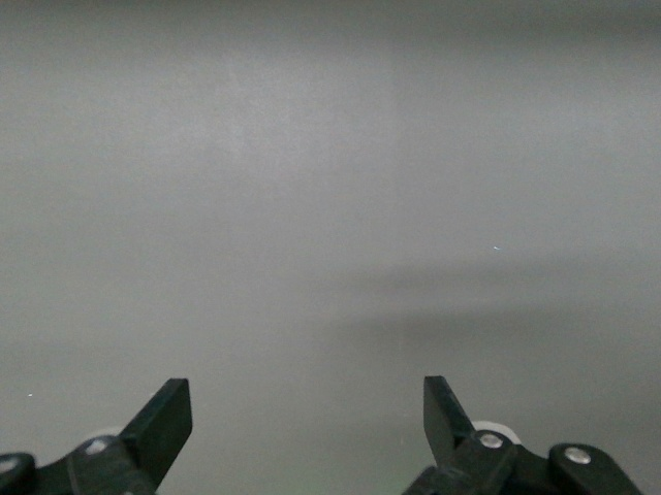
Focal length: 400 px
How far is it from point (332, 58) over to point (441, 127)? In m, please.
0.169 m
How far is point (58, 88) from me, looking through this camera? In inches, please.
20.7 in
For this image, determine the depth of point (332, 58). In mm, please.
517 mm
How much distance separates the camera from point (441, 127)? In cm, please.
53.0 cm
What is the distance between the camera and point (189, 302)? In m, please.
0.576 m
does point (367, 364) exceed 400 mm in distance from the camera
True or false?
true
